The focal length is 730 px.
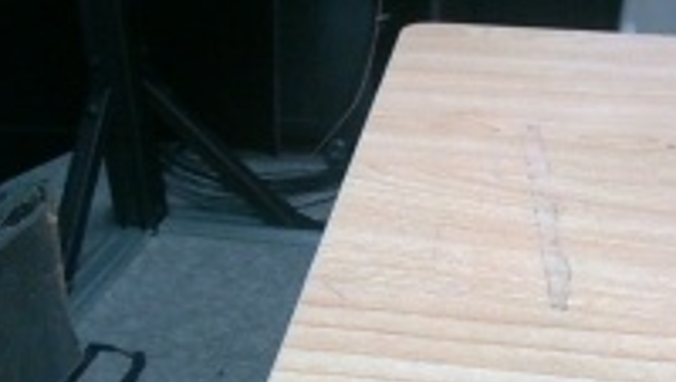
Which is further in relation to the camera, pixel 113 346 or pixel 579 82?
pixel 113 346

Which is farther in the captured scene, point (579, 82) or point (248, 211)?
point (248, 211)

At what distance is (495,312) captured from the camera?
0.272 metres

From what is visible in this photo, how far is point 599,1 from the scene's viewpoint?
1339mm

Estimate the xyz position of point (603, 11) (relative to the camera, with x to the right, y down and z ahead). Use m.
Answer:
(0.491, -0.331, 1.341)

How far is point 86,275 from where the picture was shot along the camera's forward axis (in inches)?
43.81

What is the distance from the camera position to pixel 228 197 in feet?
4.407

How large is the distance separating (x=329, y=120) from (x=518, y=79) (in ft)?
2.984

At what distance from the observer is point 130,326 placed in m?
1.053

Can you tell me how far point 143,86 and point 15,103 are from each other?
252 mm

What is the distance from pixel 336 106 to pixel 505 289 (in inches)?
42.67

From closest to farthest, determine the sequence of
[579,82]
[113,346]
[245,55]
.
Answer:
[579,82] → [113,346] → [245,55]

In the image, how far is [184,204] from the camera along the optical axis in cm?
131.8

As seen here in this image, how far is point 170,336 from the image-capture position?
3.399 feet

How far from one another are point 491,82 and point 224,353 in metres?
0.676

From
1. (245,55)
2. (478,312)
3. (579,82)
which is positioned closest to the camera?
(478,312)

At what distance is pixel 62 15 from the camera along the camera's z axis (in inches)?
48.94

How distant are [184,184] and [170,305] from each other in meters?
0.312

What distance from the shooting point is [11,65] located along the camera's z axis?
115.9 centimetres

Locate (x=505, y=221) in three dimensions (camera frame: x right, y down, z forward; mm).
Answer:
(75, 14, 327)

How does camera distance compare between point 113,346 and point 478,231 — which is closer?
point 478,231

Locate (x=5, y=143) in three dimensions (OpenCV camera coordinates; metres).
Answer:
(-0.528, -0.075, 1.165)

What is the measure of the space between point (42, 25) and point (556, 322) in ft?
3.737
